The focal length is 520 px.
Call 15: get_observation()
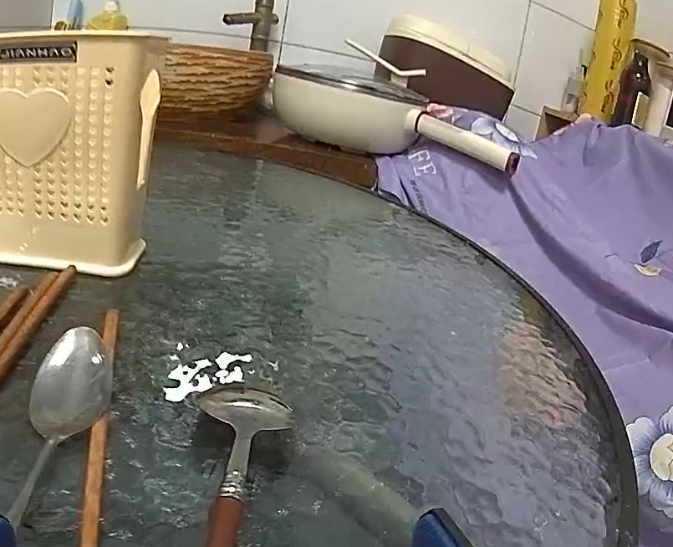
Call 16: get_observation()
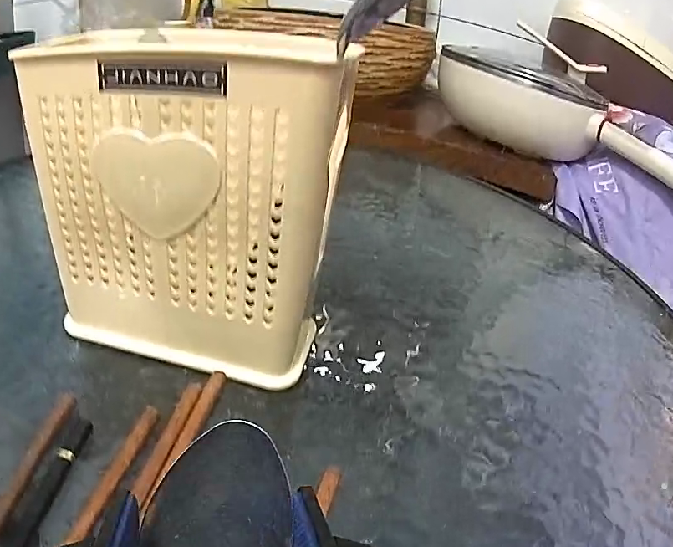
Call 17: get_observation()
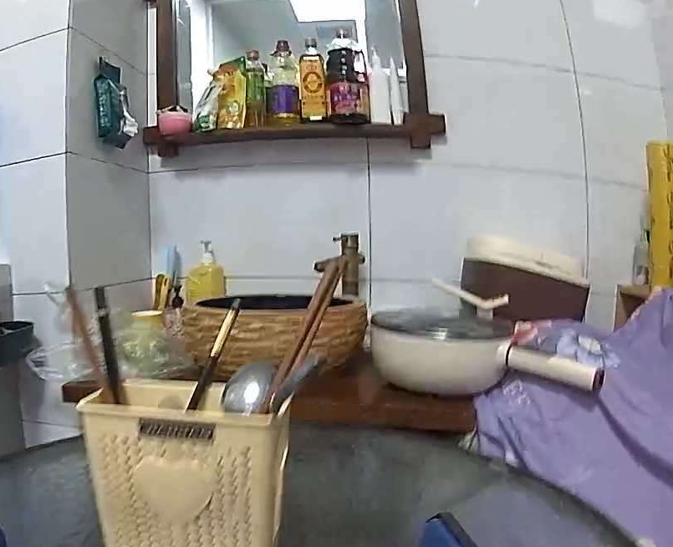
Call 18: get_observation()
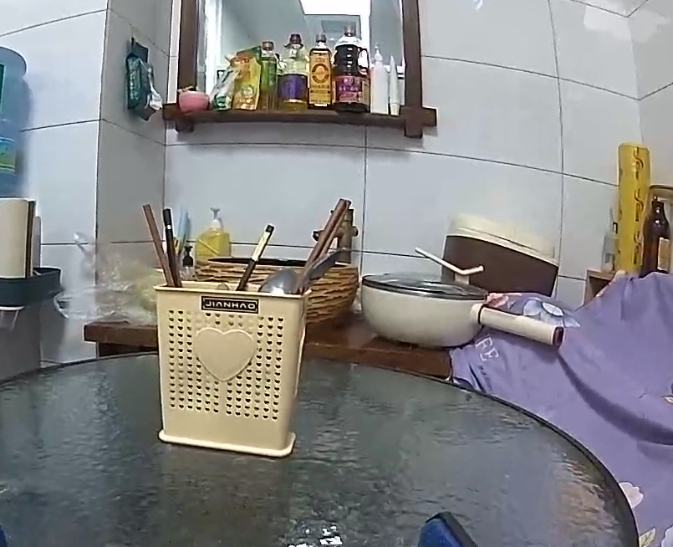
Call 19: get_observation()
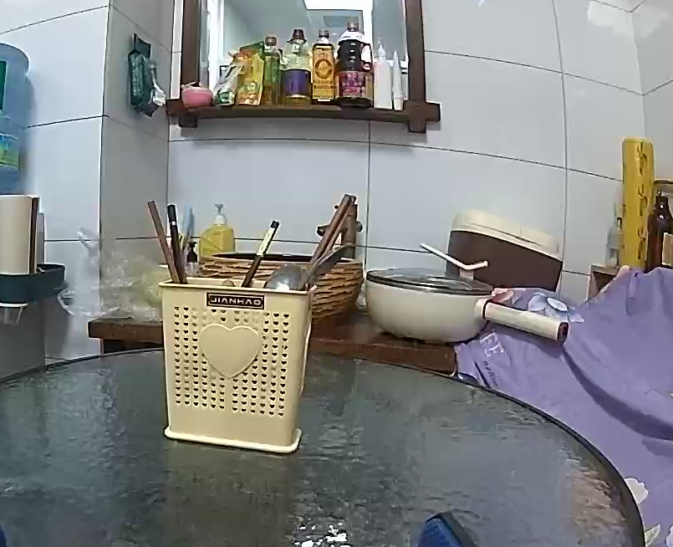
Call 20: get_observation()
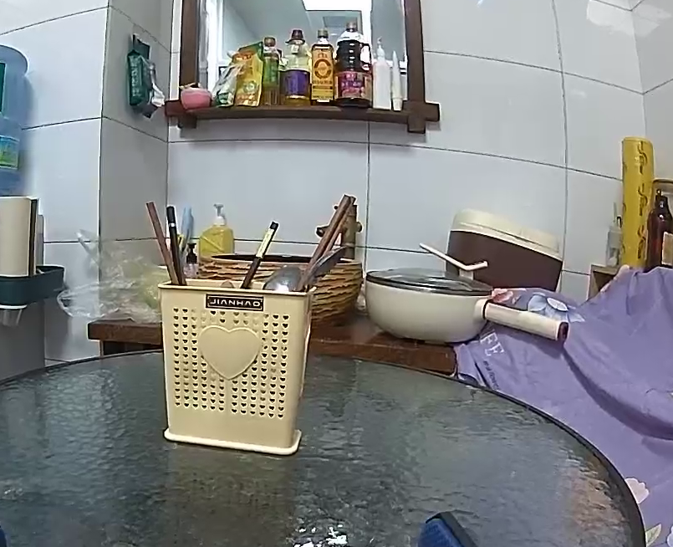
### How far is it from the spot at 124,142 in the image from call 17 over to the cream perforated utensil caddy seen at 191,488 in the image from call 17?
1.006 m

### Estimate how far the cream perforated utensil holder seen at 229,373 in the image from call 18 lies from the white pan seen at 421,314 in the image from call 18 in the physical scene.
0.618 m

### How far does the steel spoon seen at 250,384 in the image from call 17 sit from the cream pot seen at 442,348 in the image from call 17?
0.549 m

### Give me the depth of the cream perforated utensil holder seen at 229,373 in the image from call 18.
0.462 m

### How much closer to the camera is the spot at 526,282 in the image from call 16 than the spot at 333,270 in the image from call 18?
0.711 m

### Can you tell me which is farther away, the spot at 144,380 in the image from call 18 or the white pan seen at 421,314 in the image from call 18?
The white pan seen at 421,314 in the image from call 18

